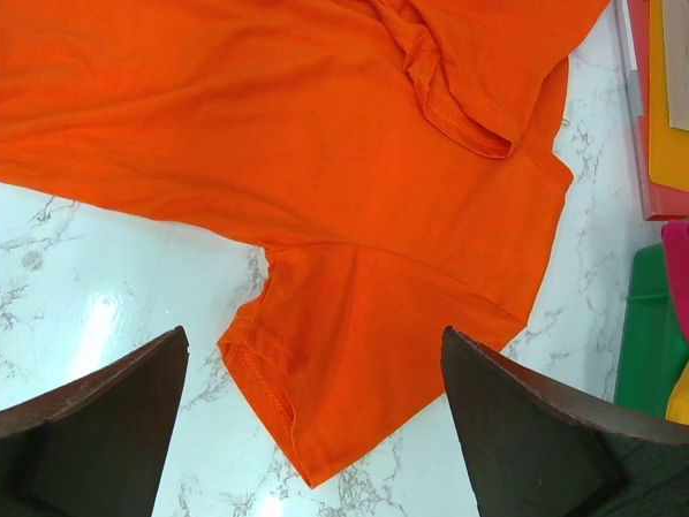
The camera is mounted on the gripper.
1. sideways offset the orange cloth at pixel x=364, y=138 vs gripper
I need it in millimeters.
39 mm to the right
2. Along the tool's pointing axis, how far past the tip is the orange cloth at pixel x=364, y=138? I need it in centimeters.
22.2 cm
